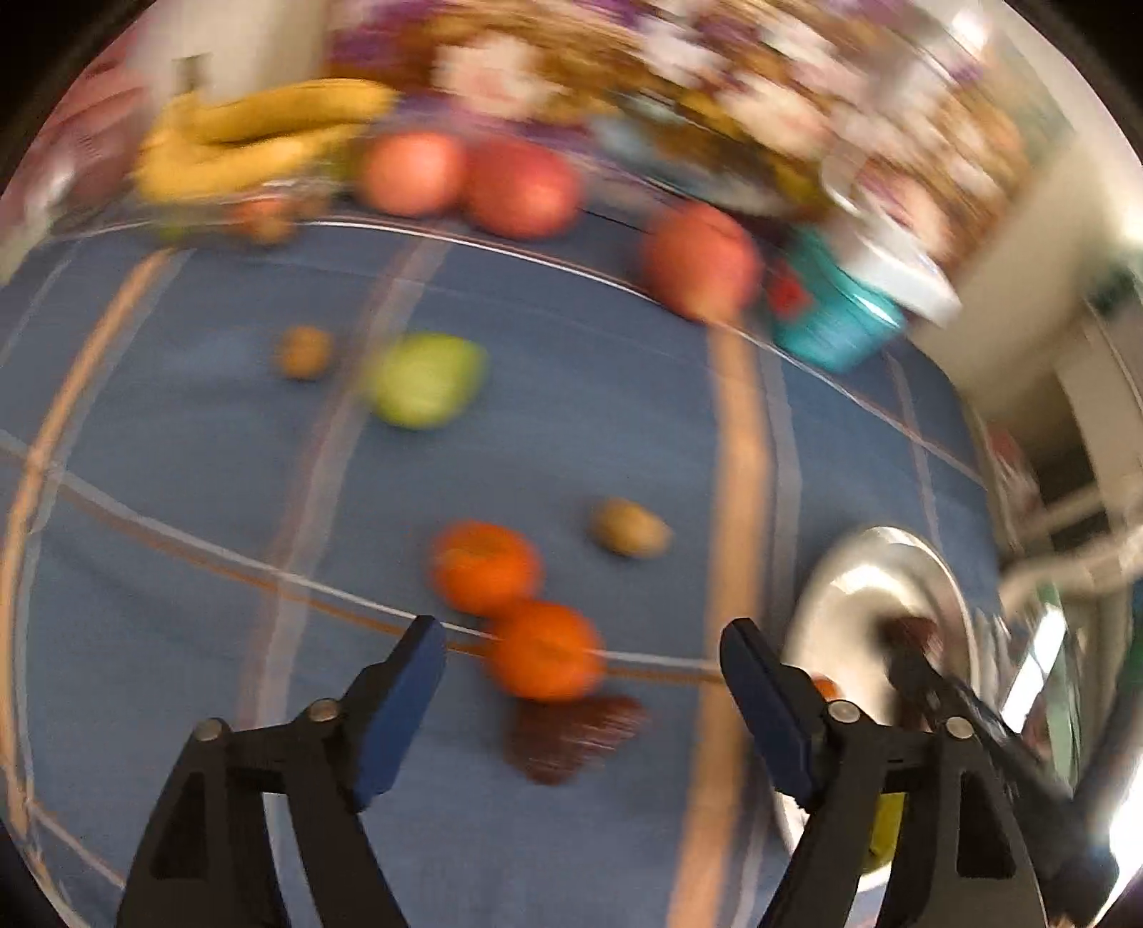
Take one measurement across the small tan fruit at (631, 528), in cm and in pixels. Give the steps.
Real span ≈ 2.3 cm
Edges: (618, 554), (642, 507)
Span in the image = sqrt((642 - 618)^2 + (554 - 507)^2) = 53 px
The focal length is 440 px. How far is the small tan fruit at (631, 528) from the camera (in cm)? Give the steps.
Distance = focal length * real span / span in the image = 440 * 2.3 / 53 = 19.1 cm
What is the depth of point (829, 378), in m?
0.306
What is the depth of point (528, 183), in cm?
21.5
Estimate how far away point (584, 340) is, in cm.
23.5
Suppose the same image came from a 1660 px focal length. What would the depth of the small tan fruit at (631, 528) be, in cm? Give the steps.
Distance = focal length * real span / span in the image = 1660 * 2.3 / 53 = 72.0 cm
